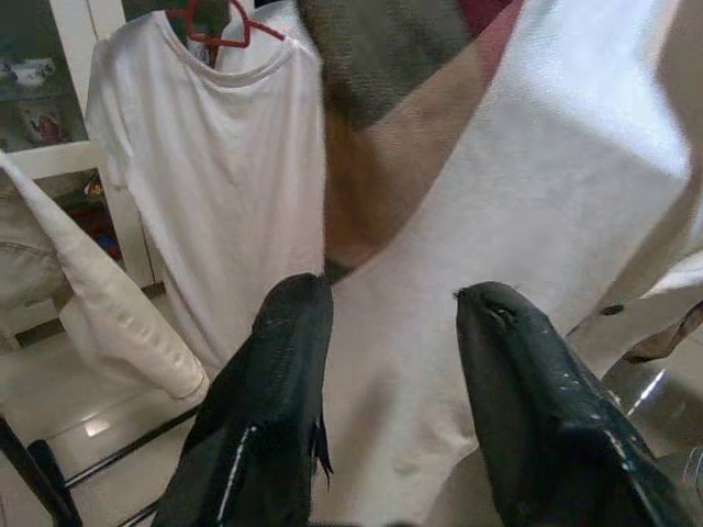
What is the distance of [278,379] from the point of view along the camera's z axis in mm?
66

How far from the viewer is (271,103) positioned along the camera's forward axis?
60.8cm

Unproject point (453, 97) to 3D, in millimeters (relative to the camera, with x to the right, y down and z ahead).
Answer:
(22, -37, 98)

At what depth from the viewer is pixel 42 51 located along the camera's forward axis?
87.3 cm

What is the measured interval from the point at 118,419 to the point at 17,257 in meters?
0.672

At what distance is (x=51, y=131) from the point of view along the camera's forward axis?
950 millimetres

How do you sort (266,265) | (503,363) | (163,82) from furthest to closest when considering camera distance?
(266,265) → (163,82) → (503,363)

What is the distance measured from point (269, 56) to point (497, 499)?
0.603 m

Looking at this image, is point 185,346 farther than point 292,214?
No

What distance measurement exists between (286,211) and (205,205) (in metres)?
0.126

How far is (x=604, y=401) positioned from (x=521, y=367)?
1.2 centimetres

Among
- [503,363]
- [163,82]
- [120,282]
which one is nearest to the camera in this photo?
[503,363]

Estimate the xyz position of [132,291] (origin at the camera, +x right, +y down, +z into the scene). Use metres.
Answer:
(-0.220, 0.029, 0.438)

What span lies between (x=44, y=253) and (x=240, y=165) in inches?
11.62

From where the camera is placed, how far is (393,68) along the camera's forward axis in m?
0.091

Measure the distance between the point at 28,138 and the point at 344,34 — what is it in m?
1.120

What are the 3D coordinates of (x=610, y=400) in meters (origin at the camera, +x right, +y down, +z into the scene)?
(0.036, 0.019, 0.062)

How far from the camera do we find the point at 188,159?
25.80 inches

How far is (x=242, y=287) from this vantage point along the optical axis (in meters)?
0.790

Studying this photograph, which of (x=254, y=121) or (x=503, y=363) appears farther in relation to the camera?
(x=254, y=121)

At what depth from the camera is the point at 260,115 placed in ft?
2.026

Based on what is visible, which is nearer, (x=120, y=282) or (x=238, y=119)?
(x=120, y=282)

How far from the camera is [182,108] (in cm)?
61.3
